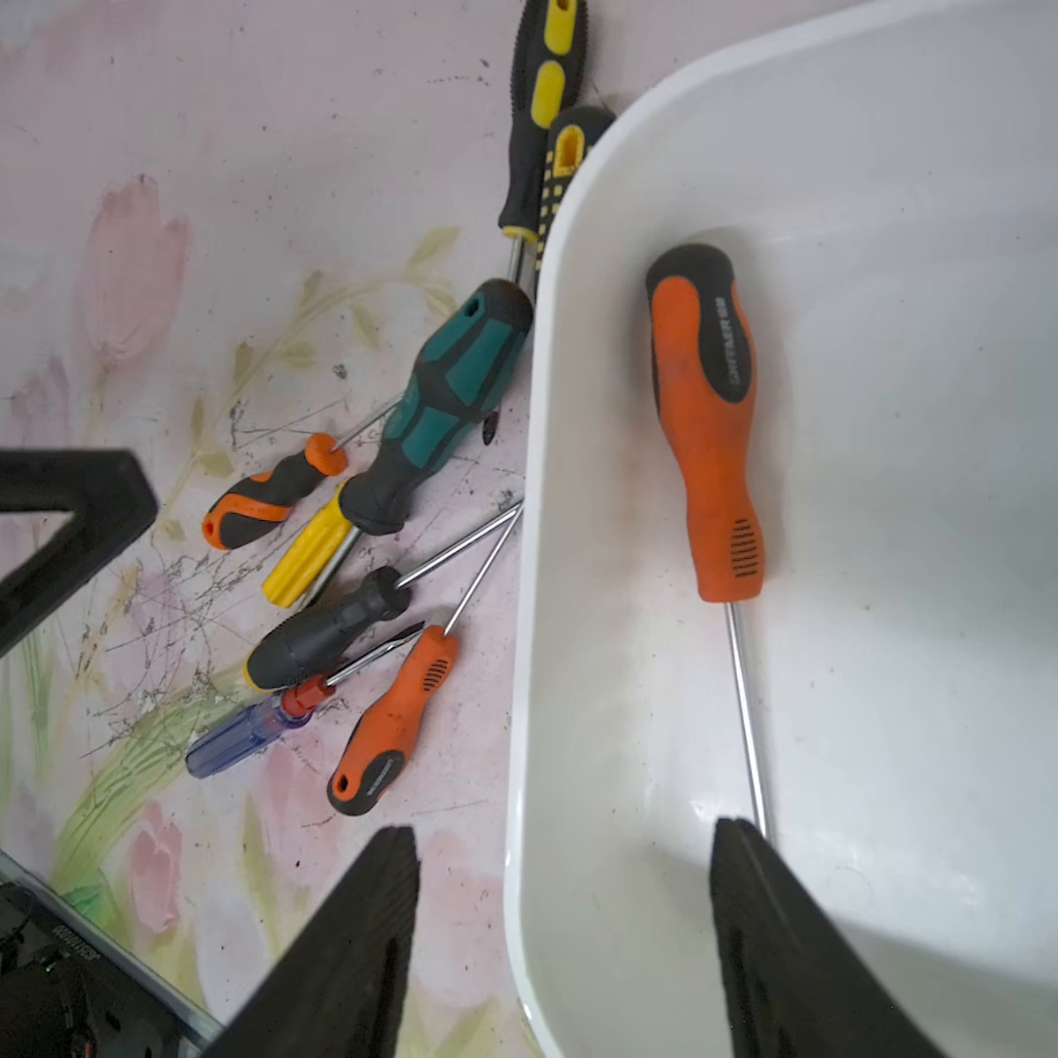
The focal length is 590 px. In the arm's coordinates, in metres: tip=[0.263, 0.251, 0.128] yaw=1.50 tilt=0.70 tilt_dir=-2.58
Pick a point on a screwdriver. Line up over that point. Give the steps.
Screwdriver: at (703, 339)
Spot straight below the gripper: (709, 710)
Gap right in the image ≈ 0.007 m
Gap up in the image ≈ 0.105 m
Image right, in the arm's axes = (cos(yaw), sin(yaw)) = (cos(1.50), sin(1.50)) = (0.071, 0.997)
Image up, in the arm's axes = (-sin(yaw), cos(yaw)) = (-0.997, 0.071)
Move = gap right × image right + gap up × image up = 0.007 × (0.071, 0.997) + 0.105 × (-0.997, 0.071) = (-0.104, 0.014) m
Goal = tip + move = (0.263, 0.251) + (-0.104, 0.014) = (0.159, 0.265) m
Length of the move = √((-0.104)² + 0.014²) = 0.105 m
Lined up to begin with (within 0.02 m)? 0.105 ≥ 0.02, so no
